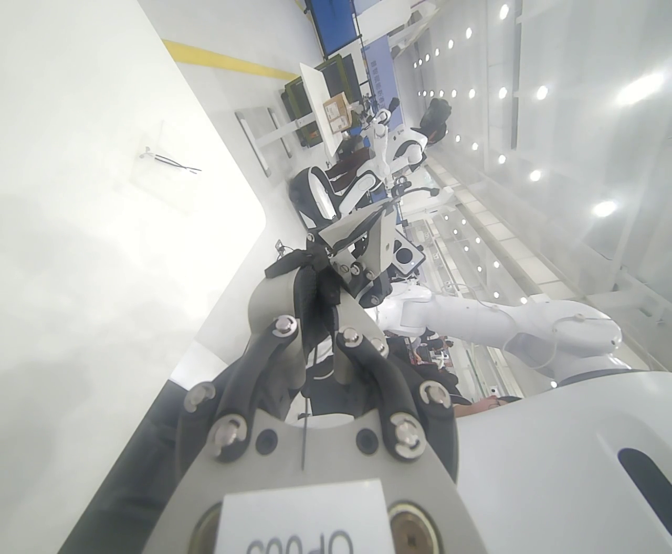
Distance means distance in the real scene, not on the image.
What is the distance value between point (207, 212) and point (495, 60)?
21.142ft

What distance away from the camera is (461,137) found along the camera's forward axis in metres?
5.642

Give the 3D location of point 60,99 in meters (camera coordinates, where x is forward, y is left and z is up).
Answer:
(0.259, 0.292, 0.194)

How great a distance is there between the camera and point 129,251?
0.289 meters

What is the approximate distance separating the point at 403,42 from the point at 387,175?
5.865 m

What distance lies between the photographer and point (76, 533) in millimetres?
216

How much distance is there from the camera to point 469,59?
4.865 meters

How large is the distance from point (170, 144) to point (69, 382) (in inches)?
14.00

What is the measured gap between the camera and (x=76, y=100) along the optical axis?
273mm

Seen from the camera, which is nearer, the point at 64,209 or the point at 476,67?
the point at 64,209

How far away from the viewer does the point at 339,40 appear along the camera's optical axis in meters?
4.208

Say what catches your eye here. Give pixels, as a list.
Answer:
- zip tie (304, 438)

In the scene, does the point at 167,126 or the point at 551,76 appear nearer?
the point at 167,126

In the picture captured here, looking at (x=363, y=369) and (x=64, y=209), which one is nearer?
(x=363, y=369)

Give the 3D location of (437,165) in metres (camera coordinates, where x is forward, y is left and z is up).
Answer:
(6.155, -2.997, 2.882)

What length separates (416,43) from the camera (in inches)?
218.80

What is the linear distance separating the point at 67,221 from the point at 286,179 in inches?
92.07

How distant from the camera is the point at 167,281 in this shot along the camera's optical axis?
0.324m
